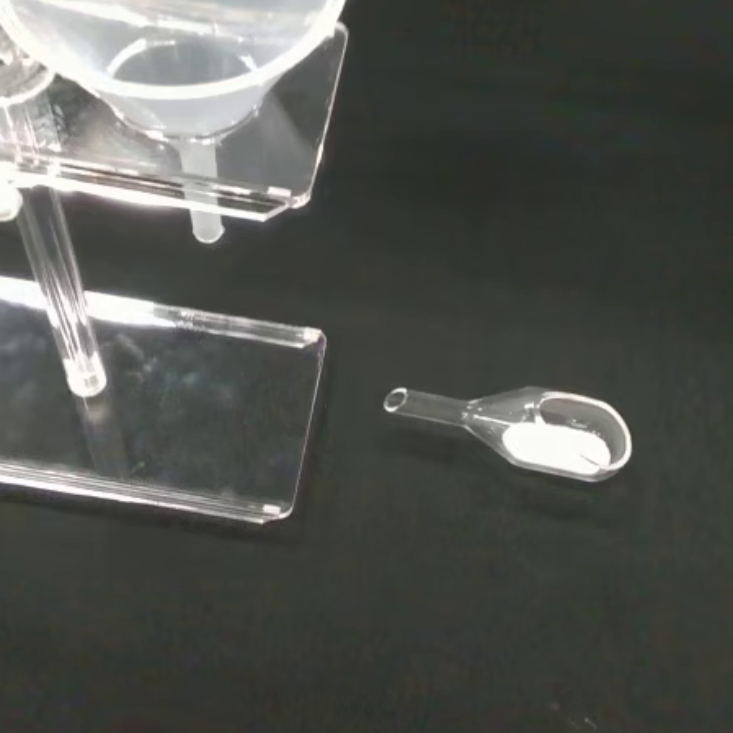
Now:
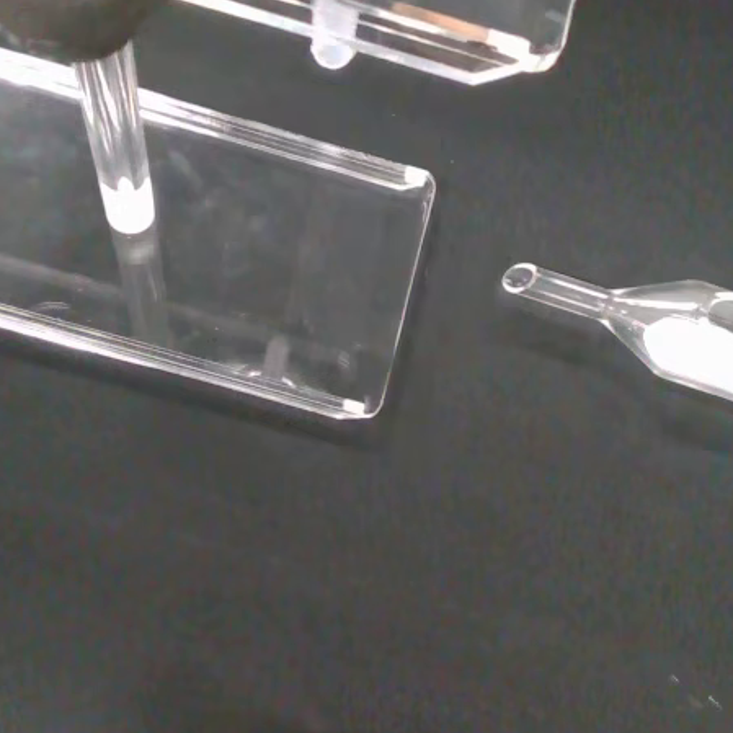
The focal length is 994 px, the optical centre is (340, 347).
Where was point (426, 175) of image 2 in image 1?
[319, 333]
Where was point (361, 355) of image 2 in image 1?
[275, 469]
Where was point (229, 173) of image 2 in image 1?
[165, 346]
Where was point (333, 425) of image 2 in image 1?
[258, 528]
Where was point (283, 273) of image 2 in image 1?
[210, 415]
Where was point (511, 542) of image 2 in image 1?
[408, 606]
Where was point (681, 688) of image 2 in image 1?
[559, 712]
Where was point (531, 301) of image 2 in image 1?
[407, 417]
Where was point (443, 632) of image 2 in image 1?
[356, 683]
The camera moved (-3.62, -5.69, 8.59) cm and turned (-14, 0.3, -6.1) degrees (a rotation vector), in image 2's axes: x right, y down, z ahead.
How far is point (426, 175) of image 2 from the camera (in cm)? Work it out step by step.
Match in image 1: (319, 333)
Lens distortion: small
With the camera's turn undone = (319, 333) rotated by (14, -0.3, 6.1) degrees = (328, 82)
Disparity in x = 328 − 426 = -98 px
Pixels from centre = 328 − 340 = -12 px
Depth = (focal length × move right − pixels from centre × move ahead) ÷ disparity = (994 × (-3.62) − (-12) × 8.59) ÷ (-98) = (-3598.28 − (-103.08)) ÷ (-98) = -3495.2 ÷ (-98) = 35.7 cm
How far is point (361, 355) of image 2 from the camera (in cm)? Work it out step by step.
Match in image 1: (275, 469)
Lens distortion: small
With the camera's turn undone = (275, 469) rotated by (14, -0.3, 6.1) degrees = (270, 217)
Disparity in y = 217 − 355 = -138 px
Pixels from centre = 217 − 347 = -130 px
Depth = (focal length × move down − pixels from centre × move ahead) ÷ disparity = (994 × (-5.69) − (-130) × 8.59) ÷ (-138) = (-5655.86 − (-1116.7)) ÷ (-138) = -4539.16 ÷ (-138) = 32.9 cm
